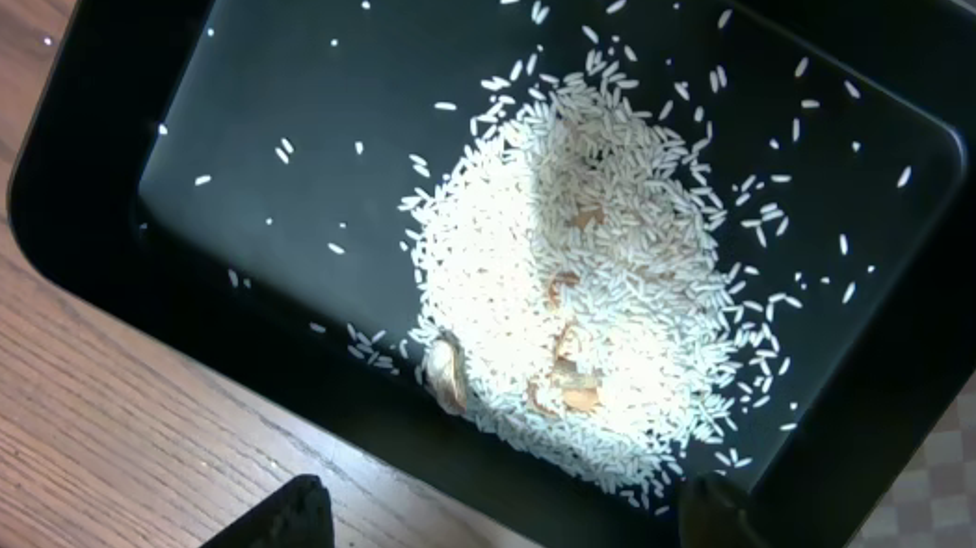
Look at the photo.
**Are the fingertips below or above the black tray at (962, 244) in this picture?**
below

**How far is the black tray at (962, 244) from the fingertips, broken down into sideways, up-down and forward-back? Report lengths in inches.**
right 5.8 inches, up 0.1 inches and forward 4.3 inches

